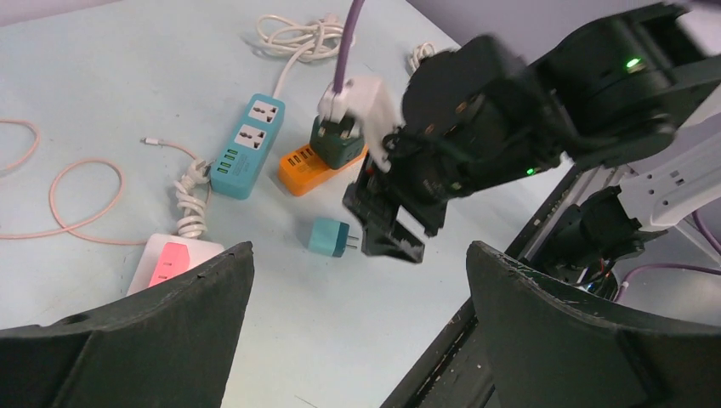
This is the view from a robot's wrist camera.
**If the robot turned its wrist camera as little as possible so that the teal power strip ended up dead centre, would it turn left or right?**
left

**In a y-up frame laid over the photo, is the y component of the offset vector from the pink switch toward the teal power strip positive or negative?**
positive

**With scissors working down from the picture's top, which of the teal power strip or the pink switch do they reach first?**
the teal power strip

**Which way should the camera pan to bring the pink switch to the centre of the view, right or left?**
left

